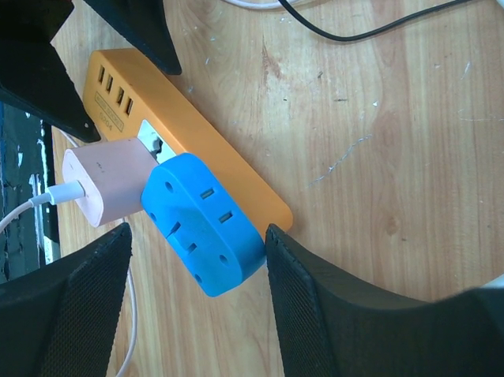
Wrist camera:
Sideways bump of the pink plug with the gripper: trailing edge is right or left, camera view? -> right
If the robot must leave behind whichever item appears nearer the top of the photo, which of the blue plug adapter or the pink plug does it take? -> the blue plug adapter
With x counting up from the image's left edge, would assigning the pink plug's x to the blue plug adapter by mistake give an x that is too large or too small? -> too small
